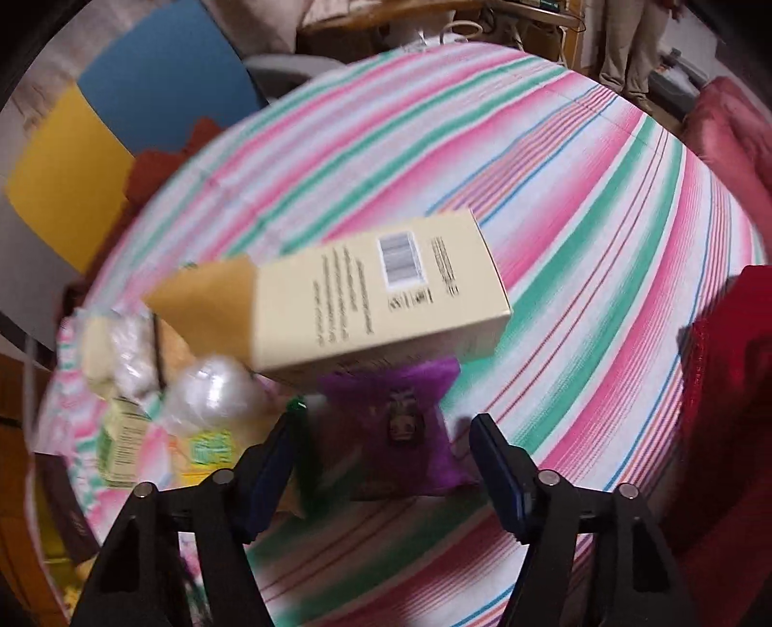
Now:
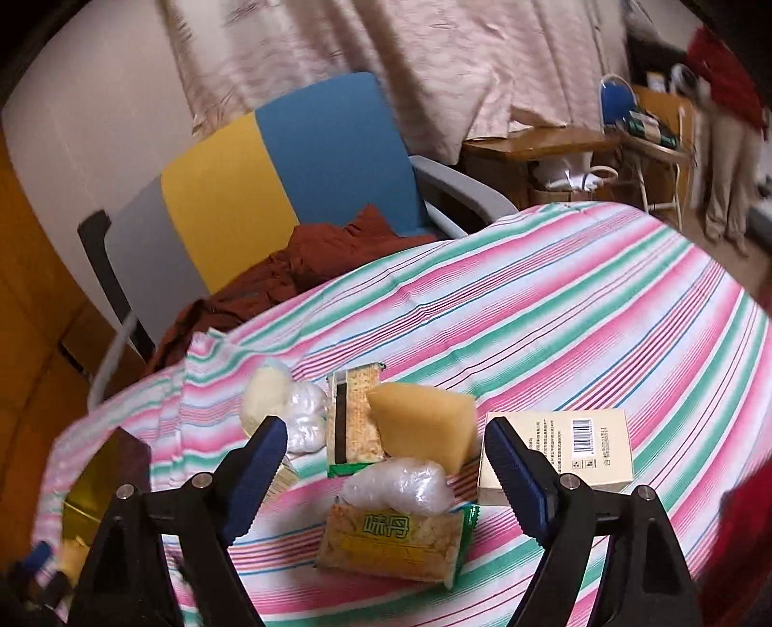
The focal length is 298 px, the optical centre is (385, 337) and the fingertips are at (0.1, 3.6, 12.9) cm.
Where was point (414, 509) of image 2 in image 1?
[221, 421]
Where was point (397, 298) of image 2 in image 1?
[208, 191]
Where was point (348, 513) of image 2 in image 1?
[178, 447]
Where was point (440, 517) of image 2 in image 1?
[258, 424]
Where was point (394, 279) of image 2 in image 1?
[203, 174]
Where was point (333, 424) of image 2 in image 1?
[153, 349]
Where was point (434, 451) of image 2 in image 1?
[228, 339]
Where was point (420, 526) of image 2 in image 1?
[241, 442]
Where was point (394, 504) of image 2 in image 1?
[198, 421]
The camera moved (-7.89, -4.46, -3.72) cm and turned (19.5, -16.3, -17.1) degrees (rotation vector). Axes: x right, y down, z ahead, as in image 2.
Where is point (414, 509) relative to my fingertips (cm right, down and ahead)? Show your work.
Match in image 1: (221, 421)
Lens distortion: too large to triangulate
Depth ≈ 16.4 cm
Right of the camera ≈ 1.9 cm
Down from the camera ≈ 10.8 cm
From the fingertips = (right, down, depth) − fingertips = (1.9, 10.8, 16.4) − (0.1, 3.6, 12.9) = (1.8, 7.2, 3.5) cm
Between the fingers? no
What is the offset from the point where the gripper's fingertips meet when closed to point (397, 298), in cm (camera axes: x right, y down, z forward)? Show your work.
Match in image 1: (208, 191)
Lens distortion: too large to triangulate
Depth ≈ 35.0 cm
Right of the camera = (x − centre x) × depth / focal length = (397 − 385) × 35.0 / 298 = 1.4 cm
Down from the camera = (y − centre y) × depth / focal length = (298 − 337) × 35.0 / 298 = -4.6 cm
From the fingertips = (right, down, depth) − fingertips = (1.4, -4.6, 35.0) − (0.1, 3.6, 12.9) = (1.3, -8.2, 22.1) cm
Between the fingers? no
